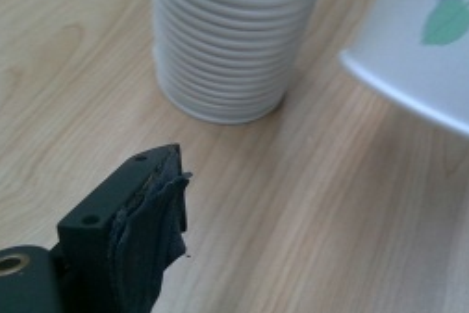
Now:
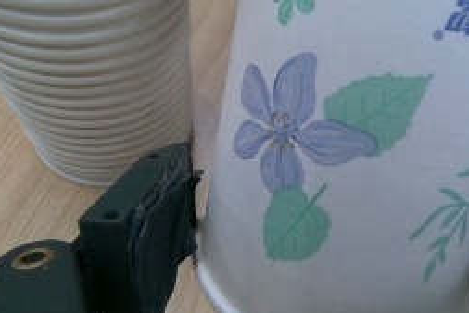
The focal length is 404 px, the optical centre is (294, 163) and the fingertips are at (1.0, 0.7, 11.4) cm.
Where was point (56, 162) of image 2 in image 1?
[176, 90]
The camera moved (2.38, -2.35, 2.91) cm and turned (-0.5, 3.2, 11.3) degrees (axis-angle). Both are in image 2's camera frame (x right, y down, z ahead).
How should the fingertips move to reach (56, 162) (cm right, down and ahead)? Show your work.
In image 1: (176, 90)
Lens distortion: small
Without the rotation = (176, 90) rotated by (0.5, -3.2, -11.3) degrees = (138, 112)
Shift in x = 138 − 56 = 82 px
Pixels from centre = 138 − 294 = -156 px
Depth = (focal length × move right − pixels from centre × move ahead) ÷ shift = (404 × 2.38 − (-156) × 2.91) ÷ 82 = (961.52 − (-453.96)) ÷ 82 = 1415.48 ÷ 82 = 17.3 cm
Right of the camera = (x − centre x) × depth ÷ focal length = (56 − 294) × 17.3 ÷ 404 = -10.2 cm
Down from the camera = (y − centre y) × depth ÷ focal length = (162 − 163) × 17.3 ÷ 404 = 0.0 cm
Offset = (right, down, depth) − fingertips = (-10.2, 0.0, 17.3) − (1.0, 0.7, 11.4) = (-11.2, -0.7, 5.9) cm
If I closed now, would that point be between the fingertips? no
